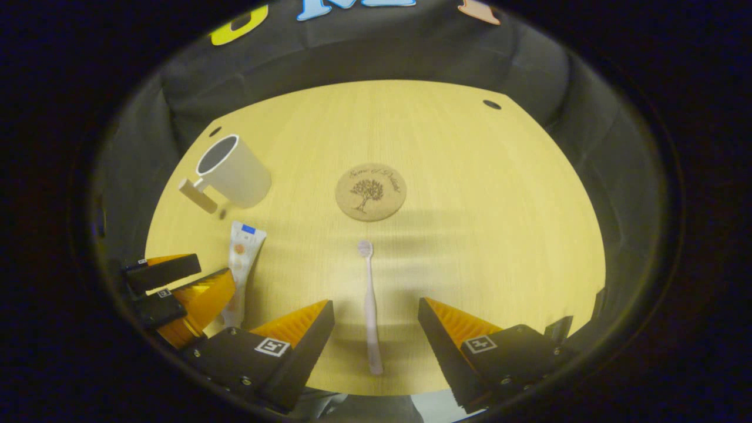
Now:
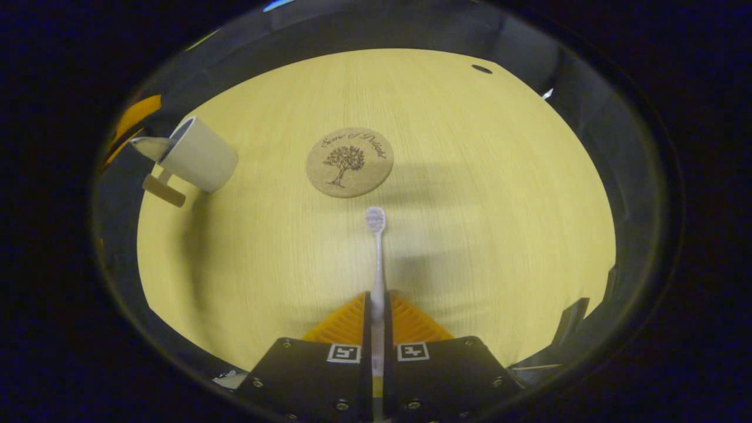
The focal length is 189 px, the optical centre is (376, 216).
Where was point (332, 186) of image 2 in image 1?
[356, 211]
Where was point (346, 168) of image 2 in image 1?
[368, 198]
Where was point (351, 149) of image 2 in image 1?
[373, 182]
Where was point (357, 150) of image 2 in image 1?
[378, 183]
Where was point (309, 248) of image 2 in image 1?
[333, 259]
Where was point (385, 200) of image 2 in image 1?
[397, 226]
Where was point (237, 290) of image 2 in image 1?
[260, 289]
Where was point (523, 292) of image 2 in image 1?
[506, 307]
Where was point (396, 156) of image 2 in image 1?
[408, 191]
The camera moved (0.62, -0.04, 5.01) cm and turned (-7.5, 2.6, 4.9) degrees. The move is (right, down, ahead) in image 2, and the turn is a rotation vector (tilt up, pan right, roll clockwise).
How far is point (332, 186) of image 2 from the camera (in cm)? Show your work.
Match in image 1: (356, 211)
Lens distortion: small
Without the rotation = (356, 211) rotated by (7.5, -2.6, -4.9) degrees = (346, 188)
Parallax in x = 346 - 332 = 14 px
Pixels from centre = 346 - 376 = -30 px
Depth = (focal length * move right - pixels from centre * move ahead) / parallax = (189 * 0.62 - (-30) * 5.01) / 14 = (117.18 - (-150.3)) / 14 = 267.48 / 14 = 19.1 cm
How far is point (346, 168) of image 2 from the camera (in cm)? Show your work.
Match in image 1: (368, 198)
Lens distortion: too large to triangulate
Depth by eye ≈ 19.6 cm
